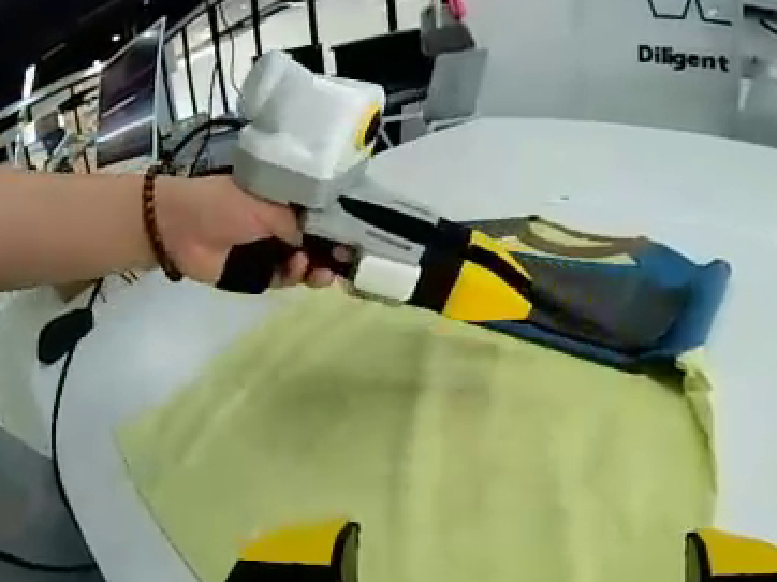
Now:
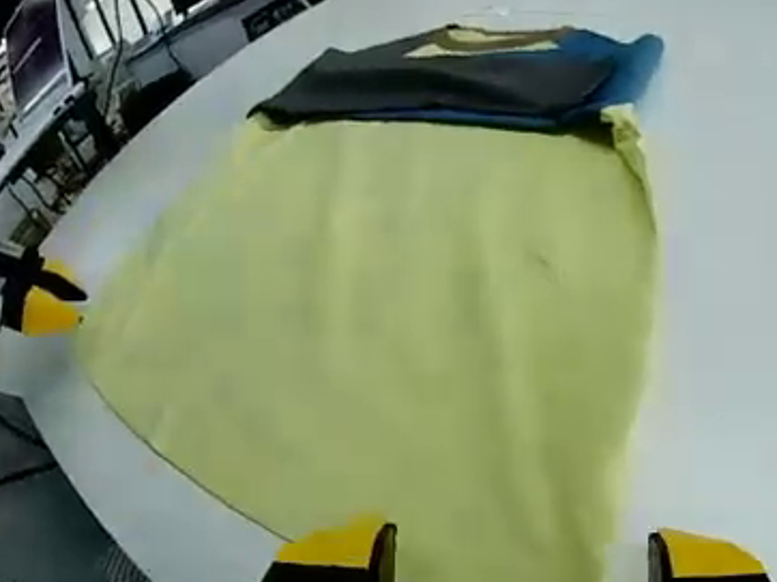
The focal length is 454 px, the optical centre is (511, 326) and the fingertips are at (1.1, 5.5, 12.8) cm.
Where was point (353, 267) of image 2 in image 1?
[431, 479]
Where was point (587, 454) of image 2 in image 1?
out of view
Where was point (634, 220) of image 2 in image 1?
[697, 477]
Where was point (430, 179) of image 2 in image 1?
[510, 401]
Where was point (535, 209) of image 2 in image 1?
[609, 454]
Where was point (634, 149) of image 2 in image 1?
[703, 401]
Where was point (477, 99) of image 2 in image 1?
[558, 319]
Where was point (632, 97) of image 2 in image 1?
[702, 337]
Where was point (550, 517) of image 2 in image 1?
out of view
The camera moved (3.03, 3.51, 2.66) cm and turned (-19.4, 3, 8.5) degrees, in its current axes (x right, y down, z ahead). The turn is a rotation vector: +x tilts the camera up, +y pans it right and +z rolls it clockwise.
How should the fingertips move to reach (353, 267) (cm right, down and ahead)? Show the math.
In image 1: (431, 479)
Lens distortion: too large to triangulate
Depth ≈ 20.2 cm
Right of the camera ≈ -7.4 cm
Down from the camera ≈ -2.8 cm
Offset = (right, down, depth) − fingertips = (-7.4, -2.8, 20.2) − (1.1, 5.5, 12.8) = (-8.5, -8.3, 7.4) cm
Would closing now pinch that exact spot? no
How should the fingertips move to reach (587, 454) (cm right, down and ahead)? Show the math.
In image 1: out of view, so can't triangulate
Depth ≈ 13.9 cm
Right of the camera ≈ 2.4 cm
Down from the camera ≈ 4.1 cm
Offset = (right, down, depth) − fingertips = (2.4, 4.1, 13.9) − (1.1, 5.5, 12.8) = (1.3, -1.4, 1.1) cm
Would closing now pinch that exact spot? maybe
